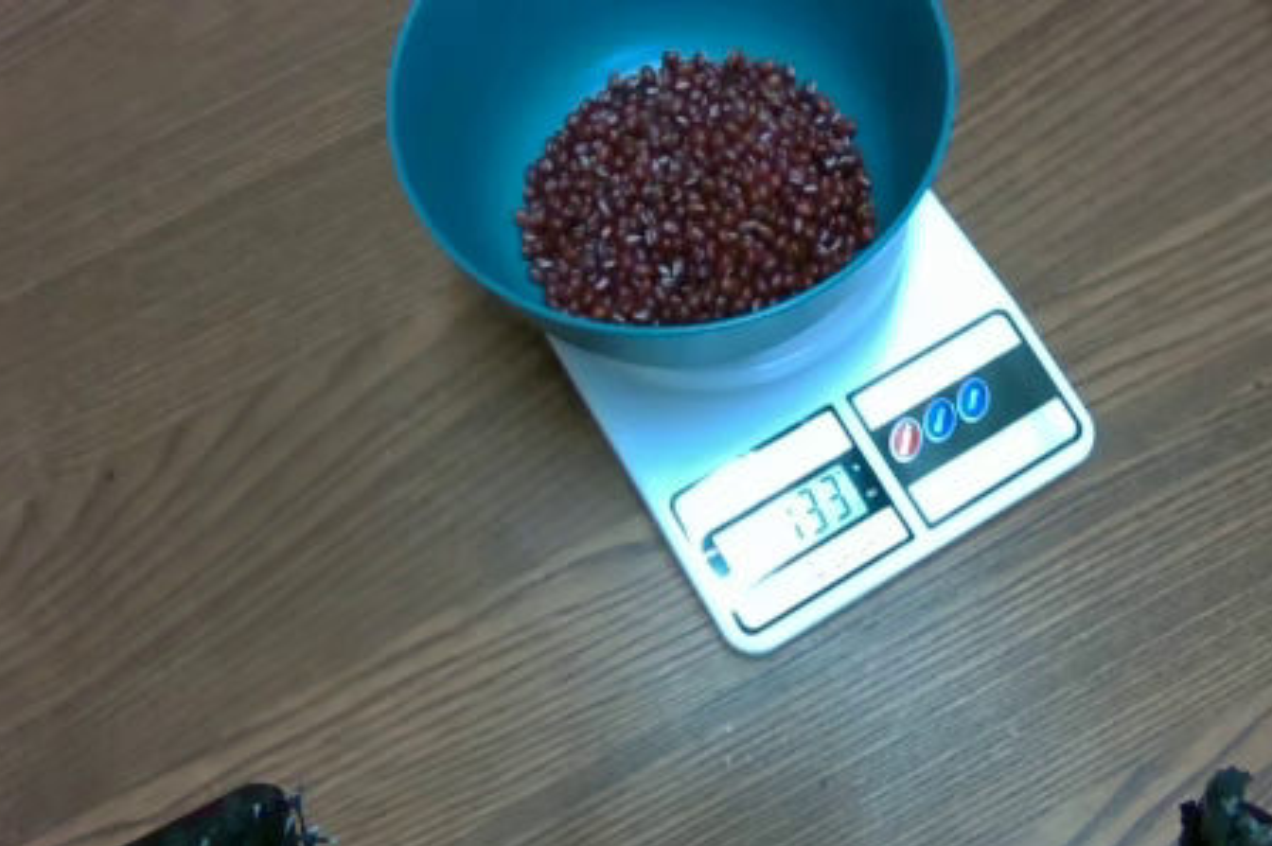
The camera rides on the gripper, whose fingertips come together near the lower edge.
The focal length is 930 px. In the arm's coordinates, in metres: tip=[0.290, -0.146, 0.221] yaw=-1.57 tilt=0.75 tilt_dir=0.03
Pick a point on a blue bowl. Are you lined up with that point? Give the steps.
Blue bowl: pixel (501, 58)
Spot straight below the gripper: (765, 807)
Gap right in the picture ≈ -0.090 m
Gap up in the picture ≈ 0.239 m
Picture right, in the arm's axes = (cos(yaw), sin(yaw)) = (cos(-1.57), sin(-1.57)) = (0.001, -1.000)
Picture up, in the arm's axes = (-sin(yaw), cos(yaw)) = (1.000, 0.001)
Move = gap right × picture right + gap up × picture up = -0.090 × (0.001, -1.000) + 0.239 × (1.000, 0.001) = (0.239, 0.090) m
Target = tip + move = (0.290, -0.146) + (0.239, 0.090) = (0.529, -0.056) m
Distance to move = √(0.239² + 0.090²) = 0.255 m
Lined up (within 0.02 m)? 0.255 ≥ 0.02, so no
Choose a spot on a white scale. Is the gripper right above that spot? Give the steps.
White scale: pixel (821, 455)
Spot straight below the gripper: (765, 807)
Gap right in the picture ≈ 0.019 m
Gap up in the picture ≈ 0.118 m
Picture right, in the arm's axes = (cos(yaw), sin(yaw)) = (cos(-1.57), sin(-1.57)) = (0.001, -1.000)
Picture up, in the arm's axes = (-sin(yaw), cos(yaw)) = (1.000, 0.001)
Move = gap right × picture right + gap up × picture up = 0.019 × (0.001, -1.000) + 0.118 × (1.000, 0.001) = (0.118, -0.019) m
Target = tip + move = (0.290, -0.146) + (0.118, -0.019) = (0.408, -0.165) m
Distance to move = √(0.118² + (-0.019)²) = 0.120 m
Lined up (within 0.02 m)? 0.120 ≥ 0.02, so no
